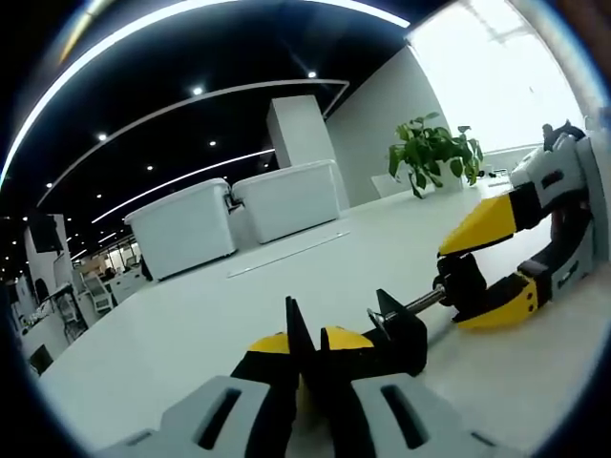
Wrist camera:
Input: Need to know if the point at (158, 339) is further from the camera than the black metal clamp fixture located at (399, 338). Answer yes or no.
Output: yes
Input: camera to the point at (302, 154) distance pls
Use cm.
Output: ~271.2cm
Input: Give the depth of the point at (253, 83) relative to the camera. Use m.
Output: ~2.175m
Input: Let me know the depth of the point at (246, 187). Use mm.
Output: ~667mm
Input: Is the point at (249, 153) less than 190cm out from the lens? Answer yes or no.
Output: no
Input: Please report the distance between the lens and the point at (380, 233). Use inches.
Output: ~15.8in
